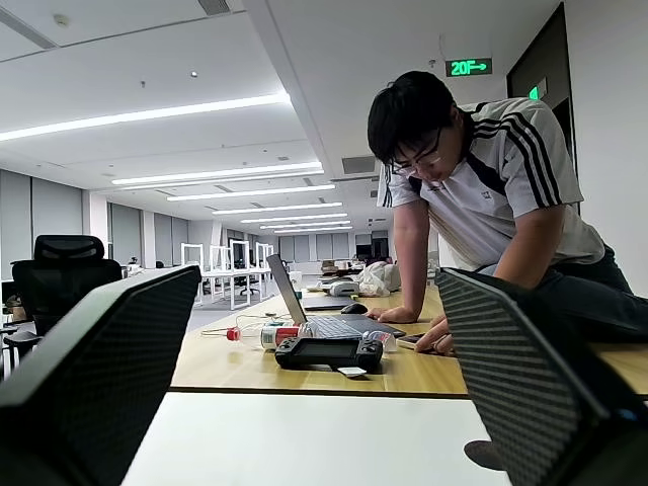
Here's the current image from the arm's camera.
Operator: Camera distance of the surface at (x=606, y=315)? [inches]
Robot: 26.7 in
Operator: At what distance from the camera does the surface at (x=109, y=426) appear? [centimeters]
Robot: 6.1 cm
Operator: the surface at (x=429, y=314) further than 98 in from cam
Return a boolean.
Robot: False
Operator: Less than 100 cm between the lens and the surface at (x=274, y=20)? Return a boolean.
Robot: False
